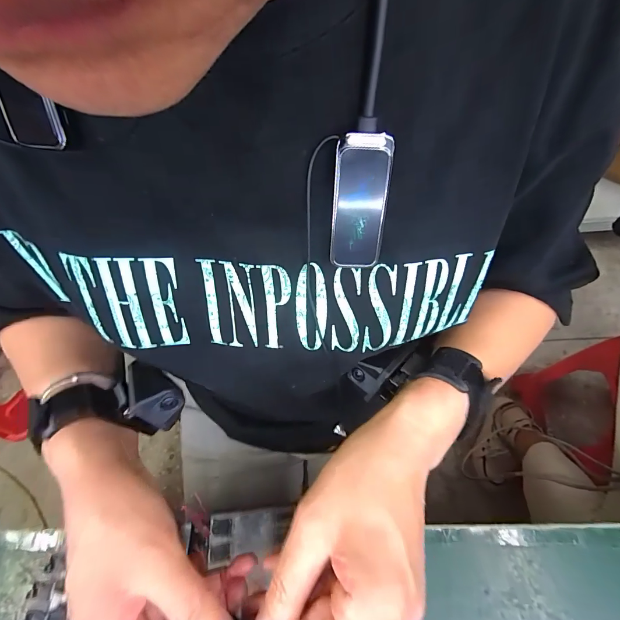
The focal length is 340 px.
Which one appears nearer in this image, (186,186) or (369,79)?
(369,79)

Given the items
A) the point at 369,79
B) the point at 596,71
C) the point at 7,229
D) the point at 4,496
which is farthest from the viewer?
the point at 4,496

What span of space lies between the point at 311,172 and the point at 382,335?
10.8cm

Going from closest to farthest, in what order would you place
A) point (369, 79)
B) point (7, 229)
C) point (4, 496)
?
point (369, 79) → point (7, 229) → point (4, 496)

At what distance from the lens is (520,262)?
0.790ft

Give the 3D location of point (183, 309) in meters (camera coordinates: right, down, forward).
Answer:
(-0.079, 0.000, 0.212)

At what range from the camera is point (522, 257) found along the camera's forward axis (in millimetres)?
237

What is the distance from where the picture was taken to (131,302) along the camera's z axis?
206mm

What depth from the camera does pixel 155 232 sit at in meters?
0.186

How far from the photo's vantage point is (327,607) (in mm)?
167

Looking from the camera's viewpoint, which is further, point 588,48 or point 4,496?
point 4,496

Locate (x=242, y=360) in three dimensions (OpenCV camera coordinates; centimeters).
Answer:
(-4.7, 3.5, 23.7)

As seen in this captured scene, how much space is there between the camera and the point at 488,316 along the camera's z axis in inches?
10.16

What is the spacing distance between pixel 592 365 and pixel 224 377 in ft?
3.127

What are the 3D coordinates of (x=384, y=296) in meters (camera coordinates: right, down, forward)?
(0.045, -0.008, 0.200)

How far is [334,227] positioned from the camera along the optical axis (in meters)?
0.175

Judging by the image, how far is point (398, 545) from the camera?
153 mm

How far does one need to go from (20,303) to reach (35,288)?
0.139 ft

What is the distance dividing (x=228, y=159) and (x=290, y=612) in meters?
0.218

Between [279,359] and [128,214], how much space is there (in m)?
0.126

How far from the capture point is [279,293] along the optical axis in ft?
0.676

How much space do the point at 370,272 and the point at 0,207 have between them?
0.696 ft

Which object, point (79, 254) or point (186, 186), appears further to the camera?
point (79, 254)
